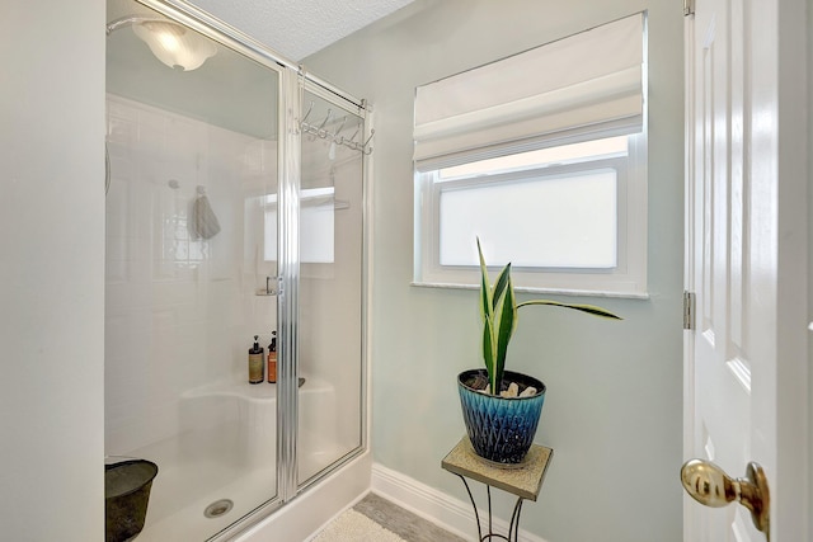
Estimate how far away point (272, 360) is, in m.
1.519
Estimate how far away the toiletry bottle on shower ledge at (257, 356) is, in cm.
162.6
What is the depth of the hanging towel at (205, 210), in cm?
157.0
